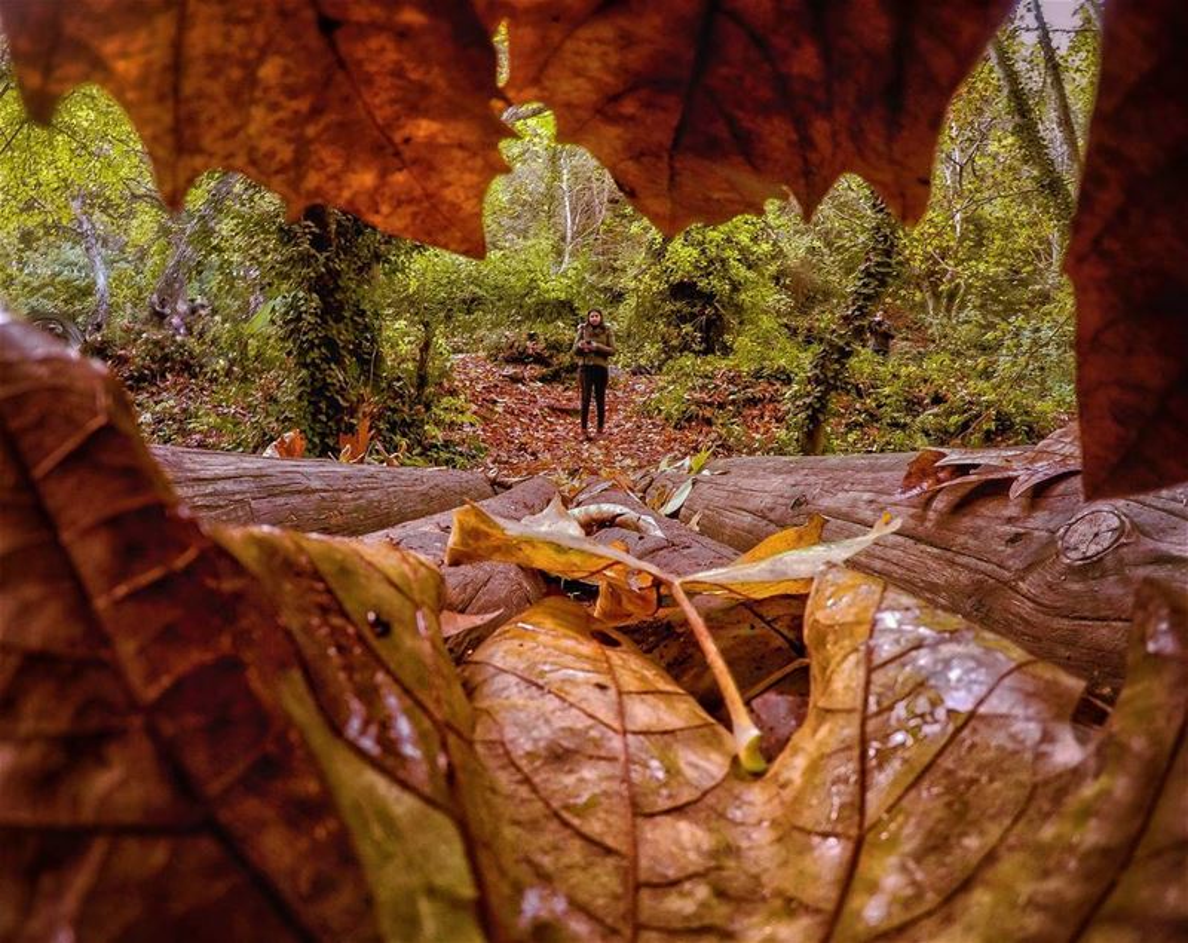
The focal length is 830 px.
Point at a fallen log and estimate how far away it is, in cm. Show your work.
Position in the image: (311, 490)
Opposite edges: (165, 472), (489, 496)
Apparent size = √((489 − 165)² + (496 − 472)²) = 325 px
Actual size ≈ 50.8 cm
Depth = focal length × actual size / apparent size = 830 × 50.8 / 325 = 129.7 cm
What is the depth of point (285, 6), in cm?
37.3
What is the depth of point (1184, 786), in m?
0.360
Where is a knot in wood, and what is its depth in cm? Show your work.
Position in the image: (1092, 533)
Opposite edges: (1061, 553), (1124, 516)
Apparent size = √((1124 − 1061)² + (553 − 516)²) = 73 px
Actual size ≈ 6.5 cm
Depth = focal length × actual size / apparent size = 830 × 6.5 / 73 = 73.9 cm
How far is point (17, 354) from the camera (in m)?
0.337
